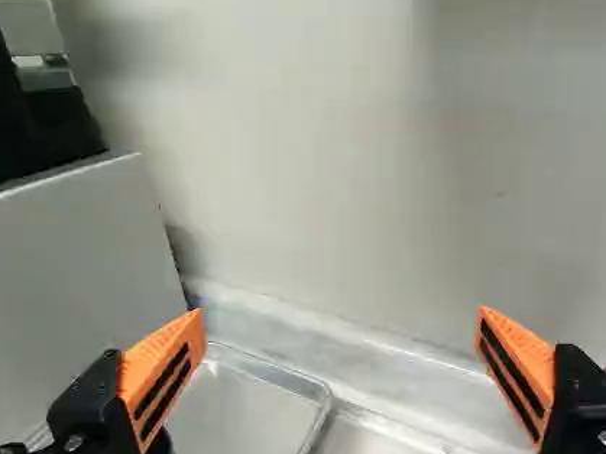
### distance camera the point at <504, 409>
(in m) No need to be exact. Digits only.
0.37

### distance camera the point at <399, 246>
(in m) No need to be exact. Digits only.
0.38

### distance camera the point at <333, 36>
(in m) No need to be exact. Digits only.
0.32

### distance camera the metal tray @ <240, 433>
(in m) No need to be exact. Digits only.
0.44

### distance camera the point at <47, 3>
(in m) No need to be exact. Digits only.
0.36

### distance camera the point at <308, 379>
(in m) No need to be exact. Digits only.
0.46

